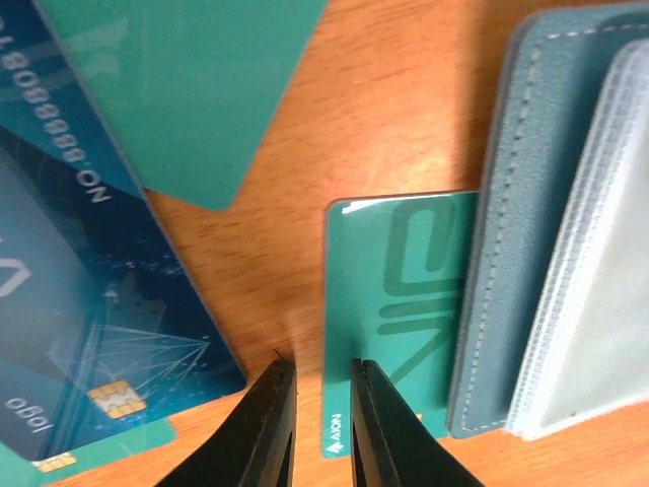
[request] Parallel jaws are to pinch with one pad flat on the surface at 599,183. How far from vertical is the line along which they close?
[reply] 20°
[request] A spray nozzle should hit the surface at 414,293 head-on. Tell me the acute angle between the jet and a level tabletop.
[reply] 90°
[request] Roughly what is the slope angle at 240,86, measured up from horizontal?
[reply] 0°
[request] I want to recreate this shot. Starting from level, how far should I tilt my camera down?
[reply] 56°
